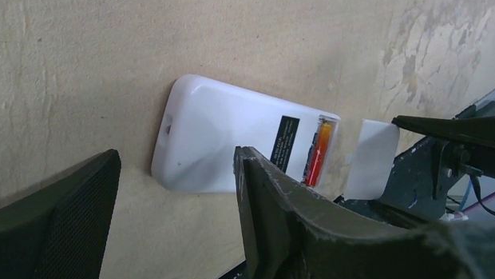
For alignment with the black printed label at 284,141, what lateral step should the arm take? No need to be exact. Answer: 2 in to the right
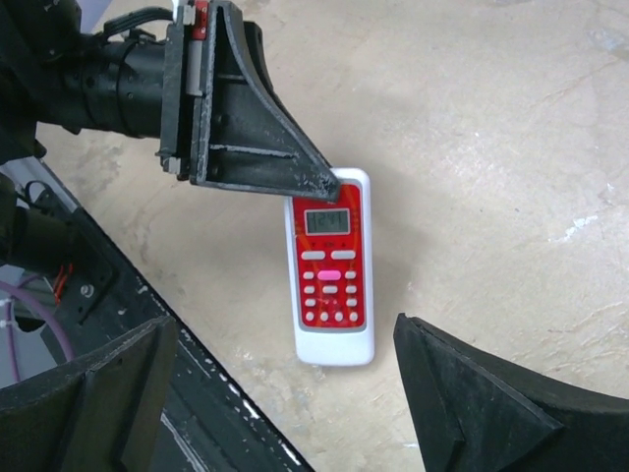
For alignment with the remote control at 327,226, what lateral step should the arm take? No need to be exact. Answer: 1 in to the right
